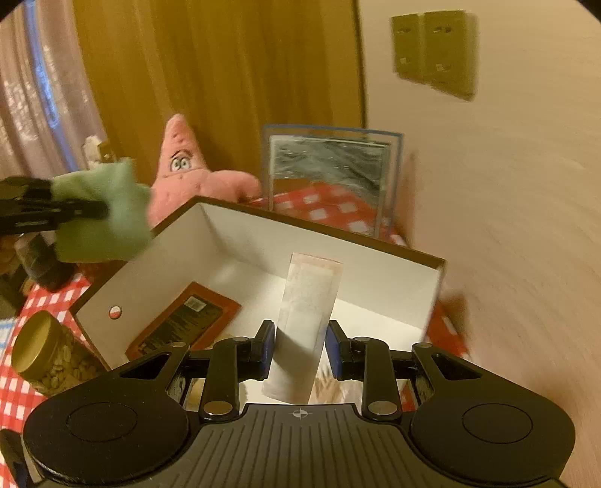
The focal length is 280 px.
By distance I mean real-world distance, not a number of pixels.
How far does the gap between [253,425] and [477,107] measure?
0.280m

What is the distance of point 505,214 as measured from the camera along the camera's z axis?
0.638 ft

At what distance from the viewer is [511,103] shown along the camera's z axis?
0.147 meters

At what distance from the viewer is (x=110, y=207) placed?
233 mm

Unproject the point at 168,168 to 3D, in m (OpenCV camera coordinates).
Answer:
(-0.223, -0.153, 0.420)

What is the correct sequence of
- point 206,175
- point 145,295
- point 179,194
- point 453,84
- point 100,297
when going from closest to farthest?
point 453,84
point 100,297
point 145,295
point 179,194
point 206,175

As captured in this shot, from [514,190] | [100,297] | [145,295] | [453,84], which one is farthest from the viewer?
[145,295]

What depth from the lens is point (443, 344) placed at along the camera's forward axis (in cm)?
29.1

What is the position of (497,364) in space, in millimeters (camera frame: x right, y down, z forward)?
(202, 109, 222)

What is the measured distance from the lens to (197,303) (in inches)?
15.32

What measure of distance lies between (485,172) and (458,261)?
0.117 meters

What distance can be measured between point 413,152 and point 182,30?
0.429 metres

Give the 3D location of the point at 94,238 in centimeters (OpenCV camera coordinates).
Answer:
(-20.4, -2.0, 22.4)

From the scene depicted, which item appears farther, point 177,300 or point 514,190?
point 177,300

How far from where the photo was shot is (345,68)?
1.370ft

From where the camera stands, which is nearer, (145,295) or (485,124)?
(485,124)

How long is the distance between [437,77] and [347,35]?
0.256 metres

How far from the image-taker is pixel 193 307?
384mm

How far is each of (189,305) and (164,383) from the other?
346 mm

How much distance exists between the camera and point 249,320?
35.8cm

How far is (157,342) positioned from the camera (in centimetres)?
34.5

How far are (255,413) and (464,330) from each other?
1.024ft

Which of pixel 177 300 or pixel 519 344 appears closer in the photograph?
pixel 519 344
